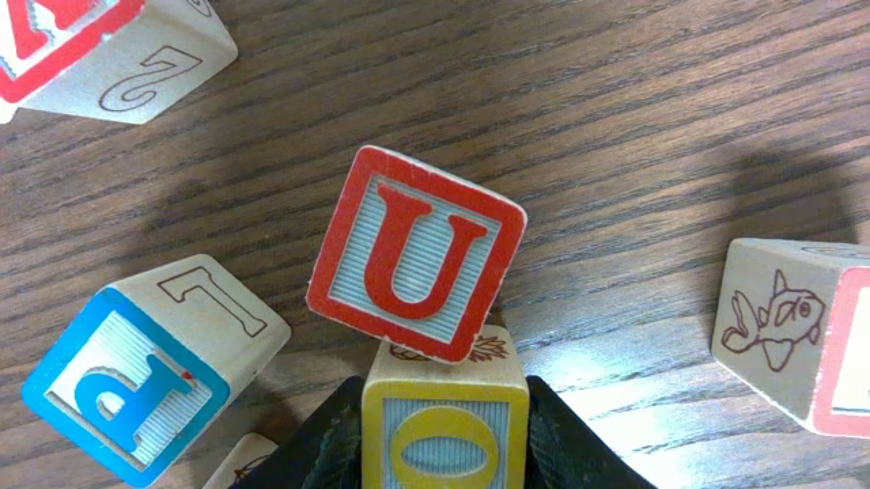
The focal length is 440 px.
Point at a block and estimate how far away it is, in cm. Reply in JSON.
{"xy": [173, 337], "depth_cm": 7.7}
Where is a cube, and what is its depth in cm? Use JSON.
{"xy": [445, 412], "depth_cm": 7.7}
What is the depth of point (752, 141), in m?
0.097
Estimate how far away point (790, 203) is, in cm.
9.9
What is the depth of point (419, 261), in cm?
7.3
